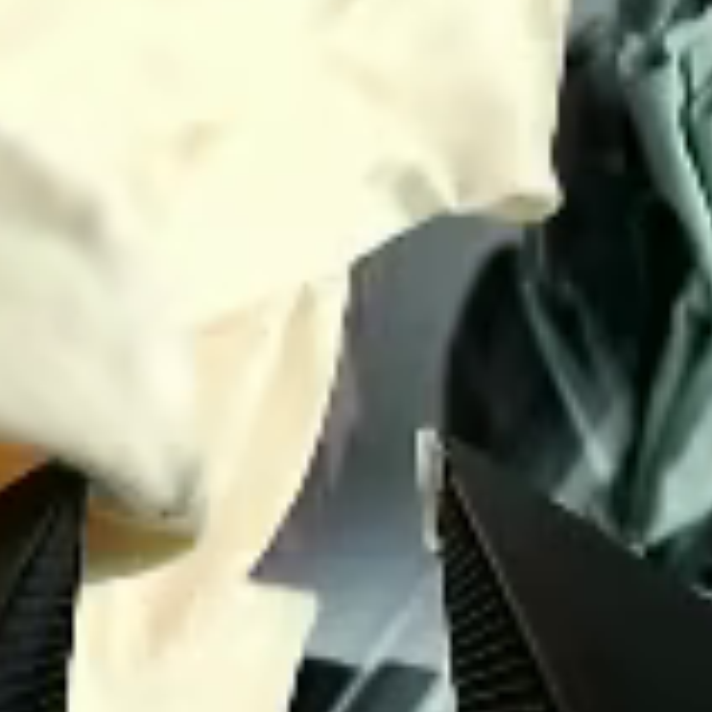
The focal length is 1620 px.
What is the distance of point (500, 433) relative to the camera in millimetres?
750

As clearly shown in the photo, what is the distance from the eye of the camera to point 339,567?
23.21 inches

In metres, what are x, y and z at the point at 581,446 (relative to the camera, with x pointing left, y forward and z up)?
(-0.120, 0.879, -0.048)

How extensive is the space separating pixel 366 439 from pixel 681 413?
1.386 ft

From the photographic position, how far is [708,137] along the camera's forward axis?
879mm

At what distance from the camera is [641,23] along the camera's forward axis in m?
0.902

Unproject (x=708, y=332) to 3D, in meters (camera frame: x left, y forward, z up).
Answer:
(-0.202, 0.943, 0.014)

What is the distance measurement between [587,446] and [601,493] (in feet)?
0.177

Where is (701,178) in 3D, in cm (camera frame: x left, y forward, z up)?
(-18.7, 88.3, 9.7)

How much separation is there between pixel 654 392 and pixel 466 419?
0.302m

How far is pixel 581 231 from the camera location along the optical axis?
83.5cm

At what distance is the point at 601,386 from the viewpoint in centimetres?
90.5

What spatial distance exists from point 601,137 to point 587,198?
0.035 meters

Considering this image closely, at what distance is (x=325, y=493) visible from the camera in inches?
22.62

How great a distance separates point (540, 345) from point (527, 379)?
0.078ft

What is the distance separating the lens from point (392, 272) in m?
0.611

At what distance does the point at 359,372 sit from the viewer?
59.0 cm
